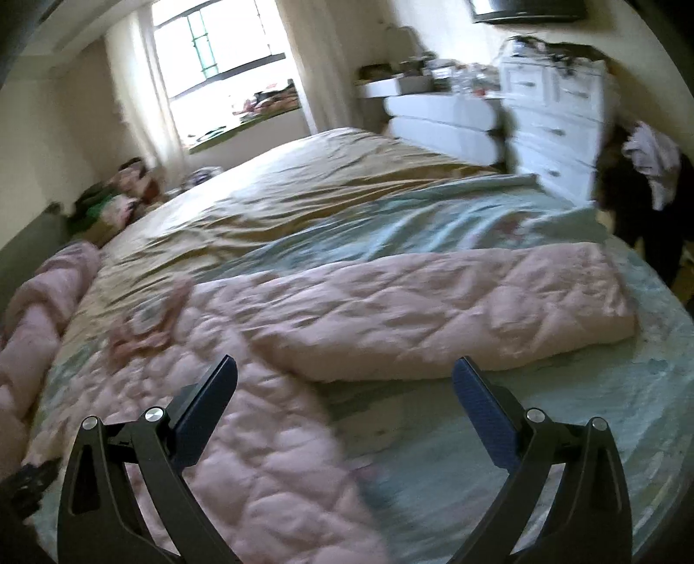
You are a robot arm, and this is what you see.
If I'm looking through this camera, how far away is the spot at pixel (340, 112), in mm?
roughly 2227 millimeters

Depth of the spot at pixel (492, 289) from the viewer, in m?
roughly 0.243 meters

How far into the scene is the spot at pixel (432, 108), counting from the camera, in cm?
roughly 133.1 centimeters

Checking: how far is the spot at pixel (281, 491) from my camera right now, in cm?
roughly 15.2 centimeters

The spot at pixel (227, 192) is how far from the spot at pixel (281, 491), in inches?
roughly 40.2 inches

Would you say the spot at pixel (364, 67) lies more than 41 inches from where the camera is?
yes

